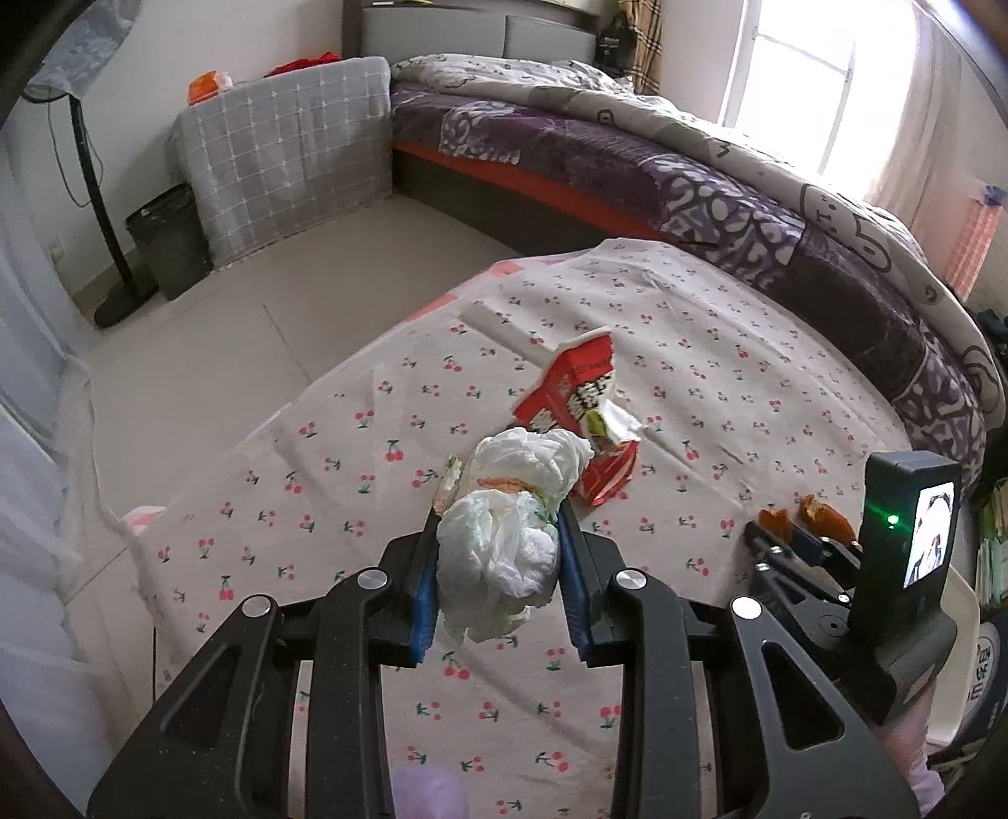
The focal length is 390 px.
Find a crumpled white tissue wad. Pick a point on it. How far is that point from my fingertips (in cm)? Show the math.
Where the fingertips would meet: pixel (503, 513), depth ~ 13.1 cm
Crumpled white tissue wad: pixel (504, 542), depth ~ 9.1 cm
Ahead = object depth - fingertip depth = 9.1 - 13.1 = -4.0 cm
Right of the fingertips ~ 0.0 cm
Down from the fingertips ~ -0.3 cm
Distance = sqrt(ahead**2 + right**2 + down**2) = sqrt((-4.0)**2 + 0.0**2 + (-0.3)**2) = 4.0 cm
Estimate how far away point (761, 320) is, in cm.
38.9
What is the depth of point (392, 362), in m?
0.303
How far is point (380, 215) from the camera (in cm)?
105.3
